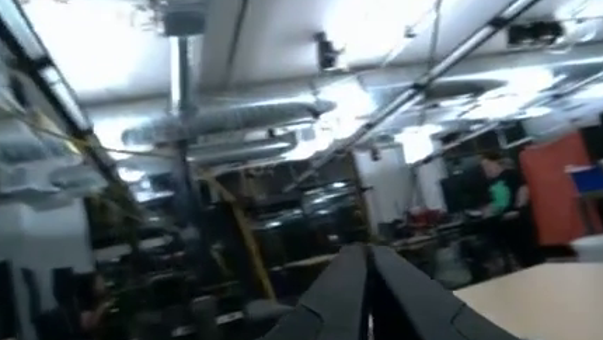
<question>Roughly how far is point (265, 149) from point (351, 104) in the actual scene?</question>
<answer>Roughly 95 cm.</answer>
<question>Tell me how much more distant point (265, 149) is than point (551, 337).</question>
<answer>Roughly 384 cm.</answer>
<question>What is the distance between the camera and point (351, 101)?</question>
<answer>Roughly 440 cm.</answer>
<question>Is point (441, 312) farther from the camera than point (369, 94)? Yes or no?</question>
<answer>No.</answer>
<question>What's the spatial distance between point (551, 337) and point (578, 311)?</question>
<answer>Roughly 16 cm.</answer>
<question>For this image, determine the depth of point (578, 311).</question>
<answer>Roughly 85 cm.</answer>
